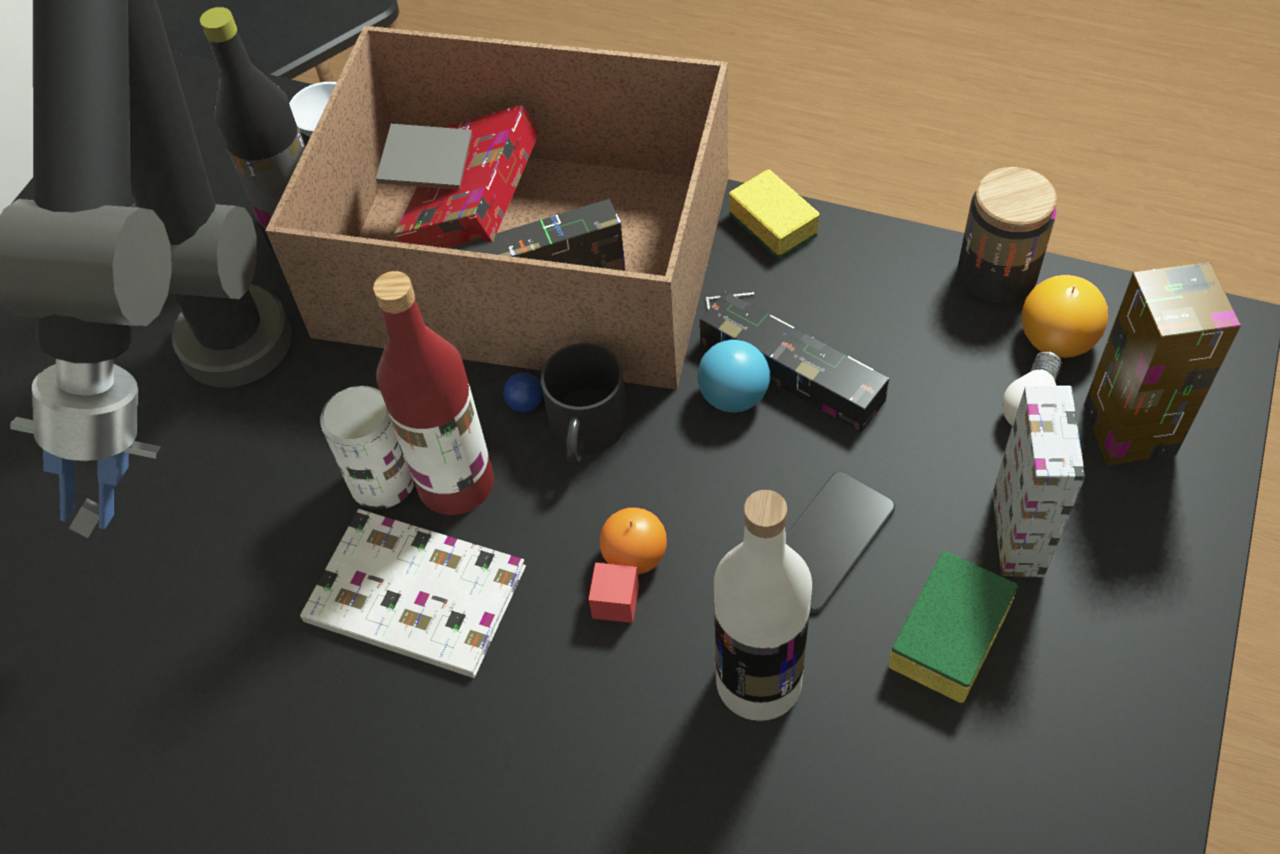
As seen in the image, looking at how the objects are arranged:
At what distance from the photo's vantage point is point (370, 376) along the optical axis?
4.667ft

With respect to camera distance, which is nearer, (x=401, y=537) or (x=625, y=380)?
(x=401, y=537)

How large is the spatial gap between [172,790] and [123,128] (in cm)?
56.3

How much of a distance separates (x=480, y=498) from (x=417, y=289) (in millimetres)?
216

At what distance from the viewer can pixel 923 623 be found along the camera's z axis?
1.186 m

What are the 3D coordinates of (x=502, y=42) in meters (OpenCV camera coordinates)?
(-0.146, -0.409, 1.448)

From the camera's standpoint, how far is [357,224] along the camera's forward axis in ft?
4.991

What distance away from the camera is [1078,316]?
132.6cm

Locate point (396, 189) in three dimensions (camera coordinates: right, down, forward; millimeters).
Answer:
(-281, -274, 1567)

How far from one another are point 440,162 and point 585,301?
0.256 m

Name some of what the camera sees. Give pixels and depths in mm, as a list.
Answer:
- cube [614,592]: 1223 mm
- phone [837,532]: 1278 mm

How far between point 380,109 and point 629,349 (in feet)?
1.451

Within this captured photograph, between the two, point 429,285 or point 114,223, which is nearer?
point 114,223

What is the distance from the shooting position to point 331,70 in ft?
9.451

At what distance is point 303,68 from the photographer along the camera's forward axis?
2.225m

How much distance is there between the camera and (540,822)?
114.8cm

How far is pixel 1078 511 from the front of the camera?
1.285 meters

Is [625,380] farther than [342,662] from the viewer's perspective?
Yes
